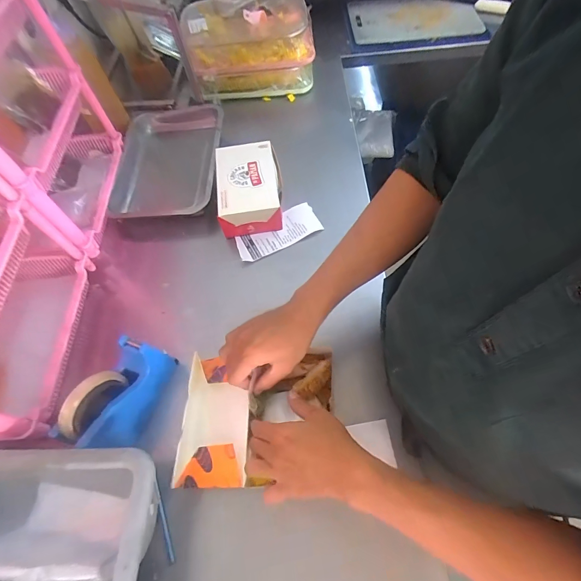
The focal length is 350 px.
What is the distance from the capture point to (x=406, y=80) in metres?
1.226

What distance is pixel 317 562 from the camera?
42.7cm

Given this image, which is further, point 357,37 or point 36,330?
point 357,37

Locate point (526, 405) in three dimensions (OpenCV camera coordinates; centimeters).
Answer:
(14.5, 7.1, 20.3)

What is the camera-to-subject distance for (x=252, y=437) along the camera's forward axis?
0.433 meters

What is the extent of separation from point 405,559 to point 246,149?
27.72 inches

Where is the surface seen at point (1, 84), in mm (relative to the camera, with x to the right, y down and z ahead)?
(-466, -333, 616)

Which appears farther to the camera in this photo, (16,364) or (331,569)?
(16,364)

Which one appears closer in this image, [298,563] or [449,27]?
[298,563]

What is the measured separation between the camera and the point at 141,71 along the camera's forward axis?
2.961ft

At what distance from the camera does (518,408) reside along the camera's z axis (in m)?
0.210

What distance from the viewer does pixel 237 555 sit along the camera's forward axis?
43.6 centimetres

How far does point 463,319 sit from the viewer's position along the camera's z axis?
249 mm

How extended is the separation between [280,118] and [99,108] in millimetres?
403

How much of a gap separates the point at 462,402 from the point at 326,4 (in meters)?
1.037

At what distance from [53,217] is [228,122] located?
0.490 metres

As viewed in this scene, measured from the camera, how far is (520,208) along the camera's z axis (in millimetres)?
191

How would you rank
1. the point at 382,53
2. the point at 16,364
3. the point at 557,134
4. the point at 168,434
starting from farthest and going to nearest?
the point at 382,53
the point at 16,364
the point at 168,434
the point at 557,134

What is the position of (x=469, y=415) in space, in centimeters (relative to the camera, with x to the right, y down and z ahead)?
(14.1, 9.8, 26.3)

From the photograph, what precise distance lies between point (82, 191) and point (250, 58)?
1.527 feet

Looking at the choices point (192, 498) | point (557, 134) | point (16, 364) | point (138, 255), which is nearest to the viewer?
point (557, 134)

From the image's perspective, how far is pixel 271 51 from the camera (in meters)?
0.823

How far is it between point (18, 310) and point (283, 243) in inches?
18.70
